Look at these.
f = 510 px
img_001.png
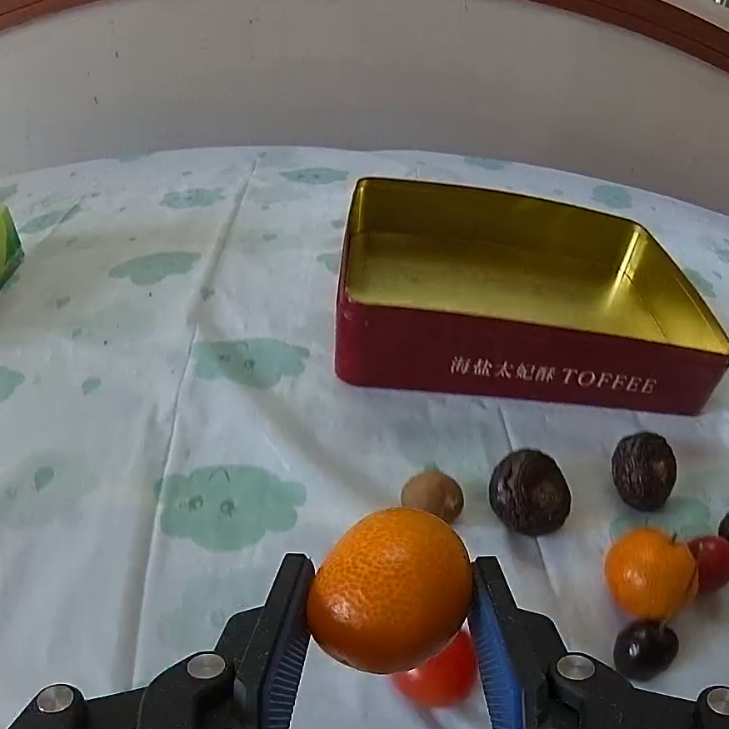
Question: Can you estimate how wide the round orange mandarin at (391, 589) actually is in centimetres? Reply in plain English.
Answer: The real-world width of the round orange mandarin at (391, 589) is close to 3.2 cm.

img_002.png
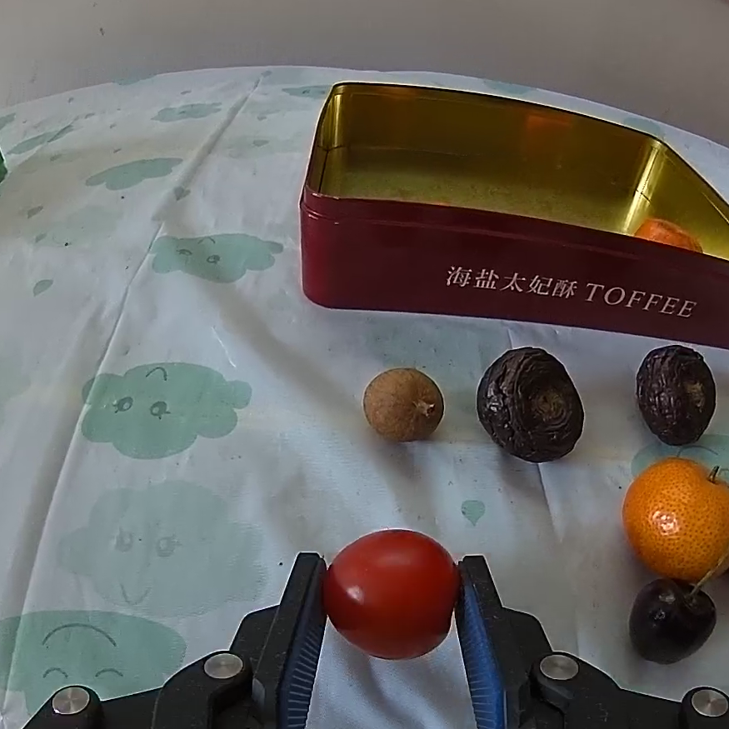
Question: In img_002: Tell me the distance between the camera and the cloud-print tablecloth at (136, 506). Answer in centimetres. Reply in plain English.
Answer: The cloud-print tablecloth at (136, 506) has a depth from the camera of 14.9 cm.

